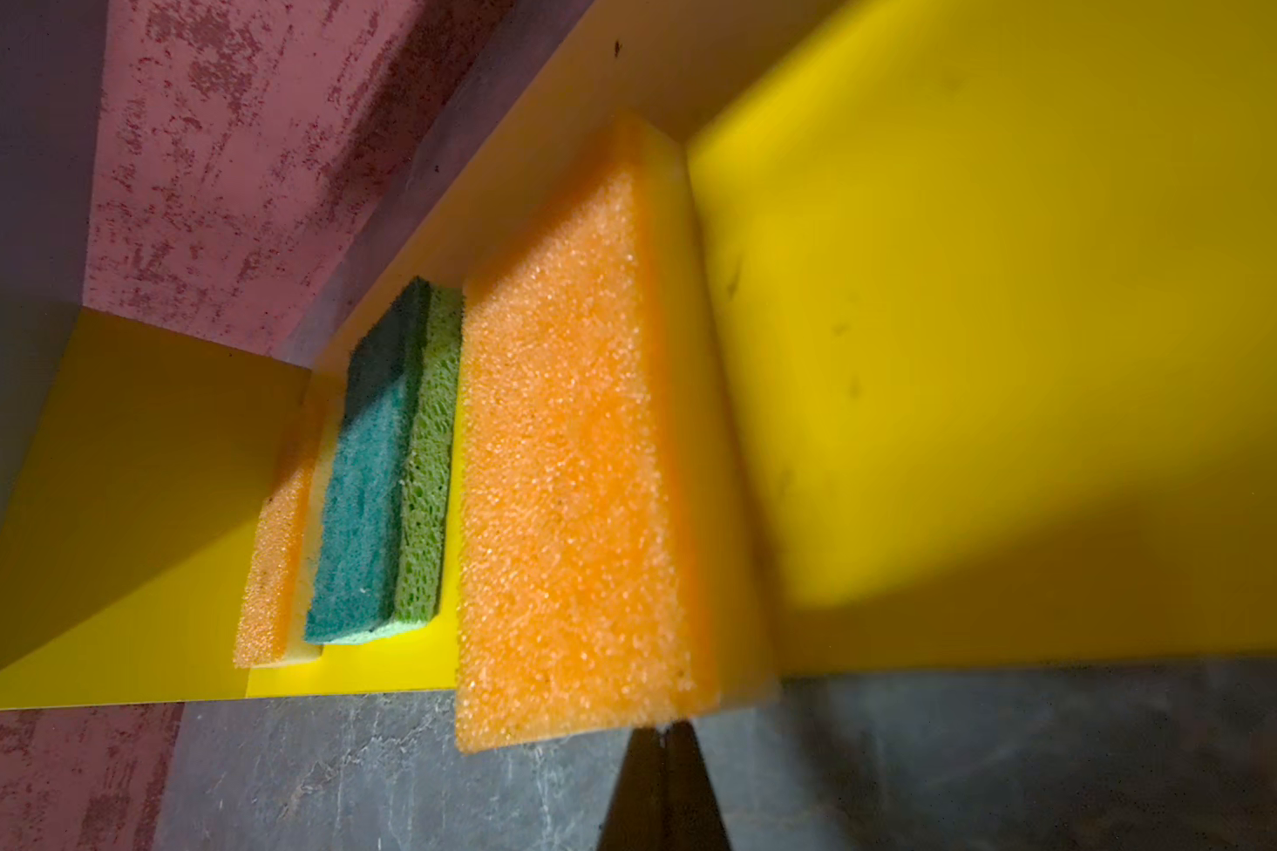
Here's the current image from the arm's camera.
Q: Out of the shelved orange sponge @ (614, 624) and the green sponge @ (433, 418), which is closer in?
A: shelved orange sponge
